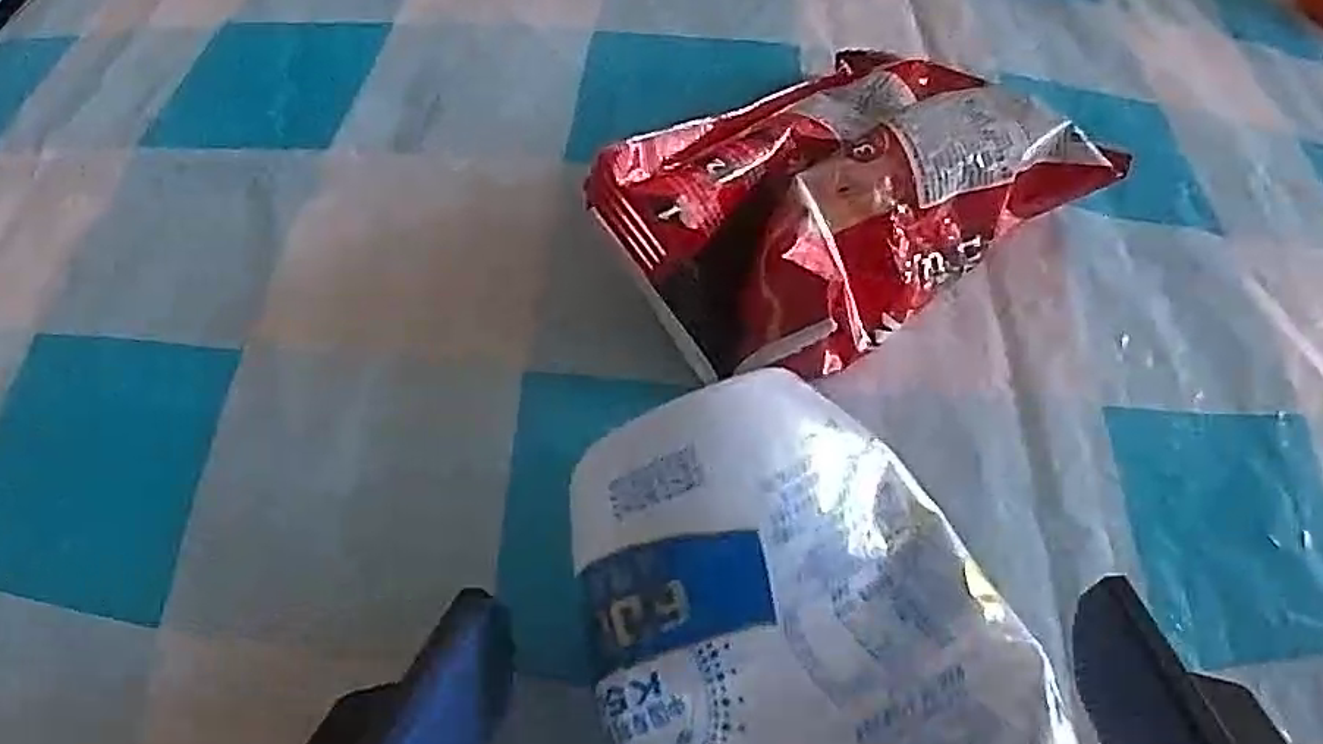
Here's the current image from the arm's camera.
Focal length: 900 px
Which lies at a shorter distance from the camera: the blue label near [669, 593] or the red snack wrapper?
the blue label
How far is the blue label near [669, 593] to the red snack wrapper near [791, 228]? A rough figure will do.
7 cm
